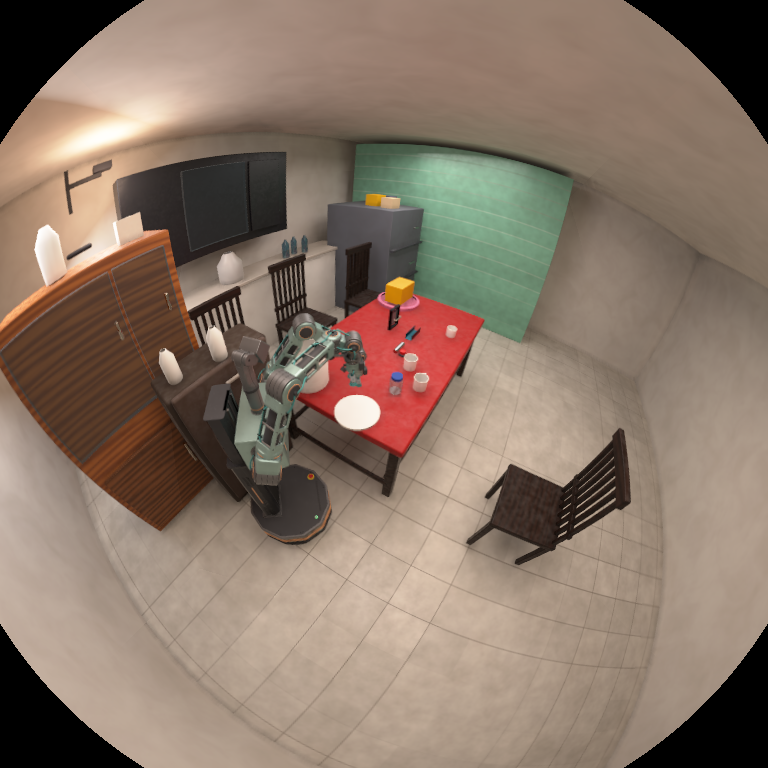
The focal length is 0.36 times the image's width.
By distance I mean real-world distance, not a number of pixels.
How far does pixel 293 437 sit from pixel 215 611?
5.260 feet

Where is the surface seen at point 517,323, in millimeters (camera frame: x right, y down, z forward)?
(2017, -914, 3718)

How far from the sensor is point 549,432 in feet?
8.474

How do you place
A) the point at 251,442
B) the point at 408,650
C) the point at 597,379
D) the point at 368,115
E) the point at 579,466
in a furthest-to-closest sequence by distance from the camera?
the point at 597,379, the point at 579,466, the point at 368,115, the point at 408,650, the point at 251,442

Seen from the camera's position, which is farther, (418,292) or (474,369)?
(418,292)

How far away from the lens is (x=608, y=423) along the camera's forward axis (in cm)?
273.5

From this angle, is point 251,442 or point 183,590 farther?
point 183,590

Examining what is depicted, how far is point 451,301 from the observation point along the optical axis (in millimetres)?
4110

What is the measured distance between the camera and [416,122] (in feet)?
6.105

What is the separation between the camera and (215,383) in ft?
3.984

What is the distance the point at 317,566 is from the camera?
1.536 metres

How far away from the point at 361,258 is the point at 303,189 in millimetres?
1577

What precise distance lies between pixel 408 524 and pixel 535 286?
3404 millimetres

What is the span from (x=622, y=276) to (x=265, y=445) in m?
4.988

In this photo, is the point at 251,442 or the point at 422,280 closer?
the point at 251,442

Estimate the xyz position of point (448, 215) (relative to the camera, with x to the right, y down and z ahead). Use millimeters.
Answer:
(919, -2402, 3306)

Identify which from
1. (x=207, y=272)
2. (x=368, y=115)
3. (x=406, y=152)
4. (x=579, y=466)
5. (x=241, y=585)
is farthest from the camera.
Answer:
(x=406, y=152)

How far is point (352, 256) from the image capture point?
9.639ft

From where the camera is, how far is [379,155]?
314.6cm

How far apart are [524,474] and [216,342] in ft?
6.734

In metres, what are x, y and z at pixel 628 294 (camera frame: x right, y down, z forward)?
(3.918, -1.434, 2.958)

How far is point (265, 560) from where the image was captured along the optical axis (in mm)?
1504

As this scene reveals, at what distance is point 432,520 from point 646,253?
15.623 feet
